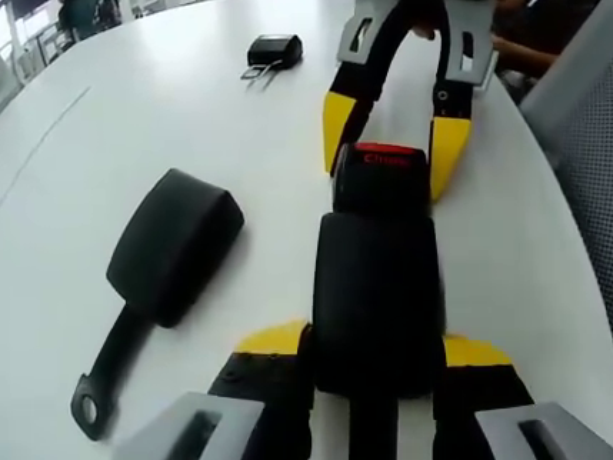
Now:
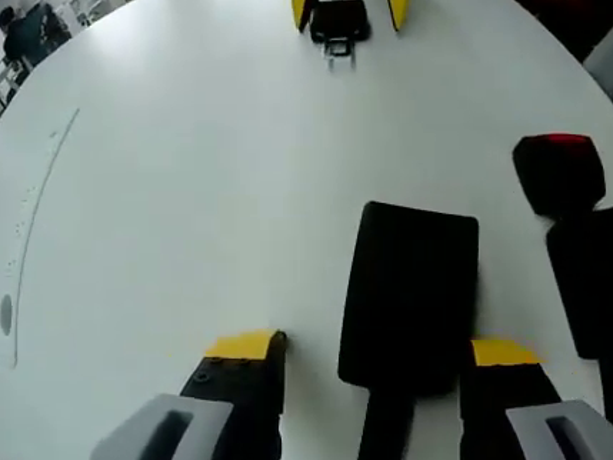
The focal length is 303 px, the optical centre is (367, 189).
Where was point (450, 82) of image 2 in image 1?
hidden
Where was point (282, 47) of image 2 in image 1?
[227, 65]
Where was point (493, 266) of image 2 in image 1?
[272, 249]
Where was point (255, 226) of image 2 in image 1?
[136, 177]
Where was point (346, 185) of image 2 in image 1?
[200, 162]
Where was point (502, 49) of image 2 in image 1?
[418, 81]
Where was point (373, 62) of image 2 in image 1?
[282, 82]
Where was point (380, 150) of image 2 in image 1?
[238, 143]
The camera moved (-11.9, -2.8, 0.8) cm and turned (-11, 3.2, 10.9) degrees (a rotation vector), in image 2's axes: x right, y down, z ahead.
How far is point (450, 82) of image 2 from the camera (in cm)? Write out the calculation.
Same point in image 1: hidden, so can't triangulate
Depth by eye ≈ 21.5 cm
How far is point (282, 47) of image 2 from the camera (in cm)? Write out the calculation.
Same point in image 1: (227, 65)
Lens distortion: too large to triangulate
Depth by eye ≈ 23.9 cm
